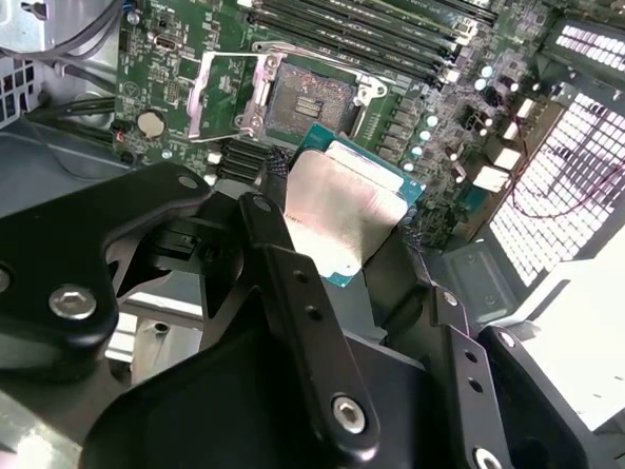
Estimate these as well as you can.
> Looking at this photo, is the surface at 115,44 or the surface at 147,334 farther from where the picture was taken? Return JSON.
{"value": "surface at 147,334"}
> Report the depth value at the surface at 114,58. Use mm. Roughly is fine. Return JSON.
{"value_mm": 312}
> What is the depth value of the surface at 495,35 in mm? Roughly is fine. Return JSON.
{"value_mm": 291}
